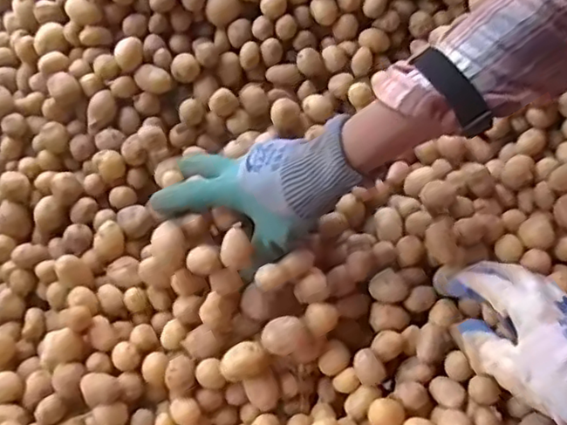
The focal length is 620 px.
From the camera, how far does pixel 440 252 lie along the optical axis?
0.55 m

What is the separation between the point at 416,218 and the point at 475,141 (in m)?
0.13

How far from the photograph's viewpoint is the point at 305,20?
2.146 ft

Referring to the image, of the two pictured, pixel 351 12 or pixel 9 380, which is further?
pixel 351 12

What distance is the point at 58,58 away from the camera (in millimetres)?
643

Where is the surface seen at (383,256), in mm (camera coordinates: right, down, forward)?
(90, 39, 555)

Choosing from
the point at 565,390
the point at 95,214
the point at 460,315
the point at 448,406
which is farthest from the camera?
the point at 95,214

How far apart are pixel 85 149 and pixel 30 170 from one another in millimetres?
64

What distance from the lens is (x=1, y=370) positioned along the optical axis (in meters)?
0.58

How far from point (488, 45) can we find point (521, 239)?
20.9 centimetres

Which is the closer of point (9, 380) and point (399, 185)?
point (9, 380)

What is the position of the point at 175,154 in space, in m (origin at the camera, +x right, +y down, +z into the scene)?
(-0.111, -0.060, 0.634)

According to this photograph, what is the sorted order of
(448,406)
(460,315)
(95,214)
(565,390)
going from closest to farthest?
(565,390), (448,406), (460,315), (95,214)

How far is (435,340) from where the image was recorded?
52.8 centimetres

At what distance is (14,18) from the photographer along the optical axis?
2.294ft

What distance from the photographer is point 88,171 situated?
0.63 meters

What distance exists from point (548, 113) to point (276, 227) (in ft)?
1.00

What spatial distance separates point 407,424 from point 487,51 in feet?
0.98

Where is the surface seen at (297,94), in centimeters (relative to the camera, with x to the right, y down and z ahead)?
(1.5, -12.5, 65.5)

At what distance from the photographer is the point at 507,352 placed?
421 millimetres

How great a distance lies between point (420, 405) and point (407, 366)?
3.3 cm

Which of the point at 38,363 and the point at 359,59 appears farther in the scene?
the point at 359,59

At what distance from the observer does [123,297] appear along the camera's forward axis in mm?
574
